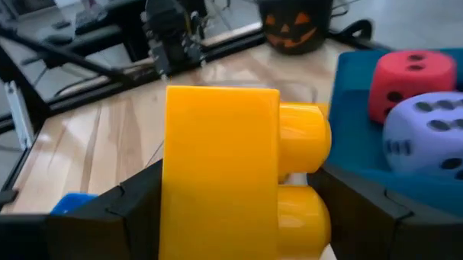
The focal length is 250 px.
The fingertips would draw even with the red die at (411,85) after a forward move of 20 centimeters.
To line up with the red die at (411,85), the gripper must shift right.
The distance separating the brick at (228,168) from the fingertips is 3 centimeters.
